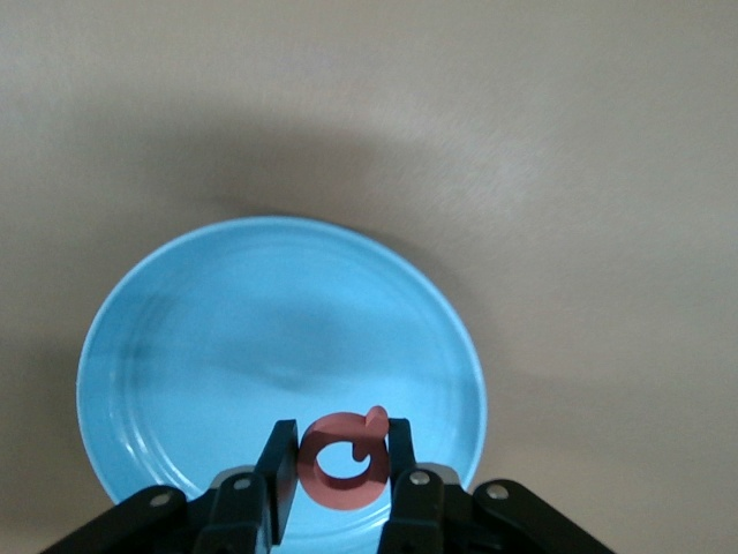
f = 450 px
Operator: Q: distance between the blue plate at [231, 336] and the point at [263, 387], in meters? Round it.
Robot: That's roughly 0.03 meters.
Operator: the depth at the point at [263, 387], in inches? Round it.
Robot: 9 inches from the camera.
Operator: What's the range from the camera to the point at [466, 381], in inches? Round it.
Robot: Close to 8 inches.
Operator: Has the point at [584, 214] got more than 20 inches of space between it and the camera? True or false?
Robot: false
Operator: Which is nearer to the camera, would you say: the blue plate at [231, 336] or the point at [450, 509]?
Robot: The point at [450, 509] is closest.
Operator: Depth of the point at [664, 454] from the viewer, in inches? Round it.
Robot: The camera is 10 inches from the point at [664, 454].
